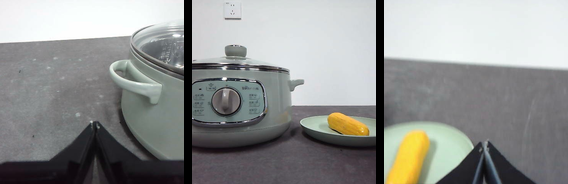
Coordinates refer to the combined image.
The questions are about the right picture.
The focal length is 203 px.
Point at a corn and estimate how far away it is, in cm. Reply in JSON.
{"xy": [408, 157], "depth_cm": 28.4}
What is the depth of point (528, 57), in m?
0.755
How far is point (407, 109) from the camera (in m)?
0.475
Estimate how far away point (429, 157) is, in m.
0.334
